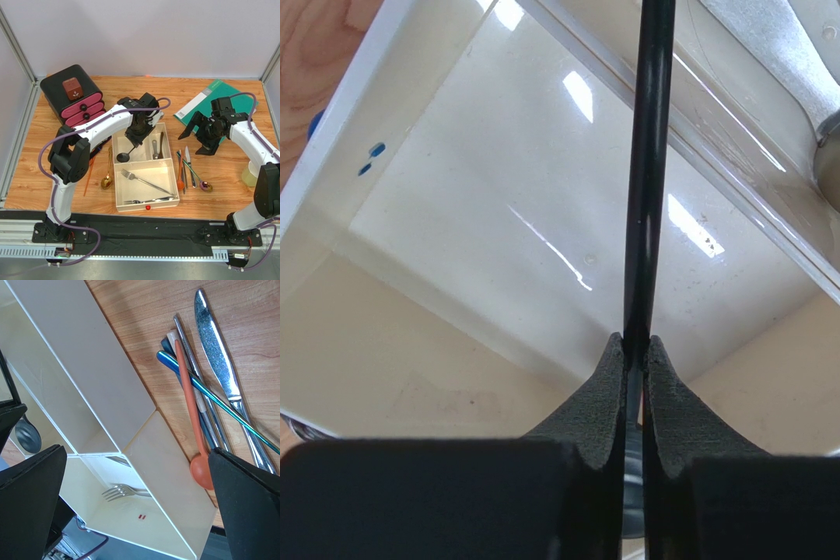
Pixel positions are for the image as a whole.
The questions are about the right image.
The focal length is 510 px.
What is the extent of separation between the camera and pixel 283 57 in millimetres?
180

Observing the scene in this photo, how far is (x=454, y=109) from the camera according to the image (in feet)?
0.582

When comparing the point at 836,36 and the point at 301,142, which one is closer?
the point at 836,36

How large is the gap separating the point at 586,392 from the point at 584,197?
103 millimetres

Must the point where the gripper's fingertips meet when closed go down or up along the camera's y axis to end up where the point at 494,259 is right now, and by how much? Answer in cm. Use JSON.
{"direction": "up", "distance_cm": 2.8}

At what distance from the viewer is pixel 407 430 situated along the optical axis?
0.194 metres

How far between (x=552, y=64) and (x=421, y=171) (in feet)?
0.207

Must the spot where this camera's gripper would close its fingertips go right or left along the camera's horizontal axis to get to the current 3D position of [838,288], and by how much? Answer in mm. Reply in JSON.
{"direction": "right", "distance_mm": 48}

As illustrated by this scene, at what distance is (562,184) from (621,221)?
0.084 ft

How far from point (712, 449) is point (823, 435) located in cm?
11.4

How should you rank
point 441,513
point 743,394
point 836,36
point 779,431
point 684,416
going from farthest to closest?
point 743,394 > point 779,431 > point 836,36 > point 684,416 > point 441,513

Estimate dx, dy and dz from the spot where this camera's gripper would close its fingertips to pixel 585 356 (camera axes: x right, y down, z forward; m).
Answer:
(-0.010, 0.016, 0.091)

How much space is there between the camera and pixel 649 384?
4.03 inches

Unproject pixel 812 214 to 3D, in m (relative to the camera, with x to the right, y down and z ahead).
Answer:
(0.085, -0.022, 0.159)

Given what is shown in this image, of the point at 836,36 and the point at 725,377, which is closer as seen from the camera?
the point at 836,36

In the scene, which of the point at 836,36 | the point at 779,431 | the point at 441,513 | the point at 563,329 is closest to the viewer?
the point at 441,513

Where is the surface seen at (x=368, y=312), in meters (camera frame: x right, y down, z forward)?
(-0.073, 0.013, 0.211)

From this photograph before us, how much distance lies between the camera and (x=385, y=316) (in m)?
0.215

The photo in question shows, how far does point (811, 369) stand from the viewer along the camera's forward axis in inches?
7.07

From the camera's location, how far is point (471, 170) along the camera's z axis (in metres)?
0.190

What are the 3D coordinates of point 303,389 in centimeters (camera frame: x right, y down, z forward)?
(-8.2, 3.6, 17.9)

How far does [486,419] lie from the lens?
0.711 ft

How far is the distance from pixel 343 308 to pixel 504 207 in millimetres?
72

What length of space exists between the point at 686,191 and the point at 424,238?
0.343 ft

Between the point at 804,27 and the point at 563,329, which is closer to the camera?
the point at 804,27

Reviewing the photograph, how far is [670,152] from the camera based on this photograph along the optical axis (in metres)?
0.172

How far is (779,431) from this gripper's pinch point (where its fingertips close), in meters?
0.076
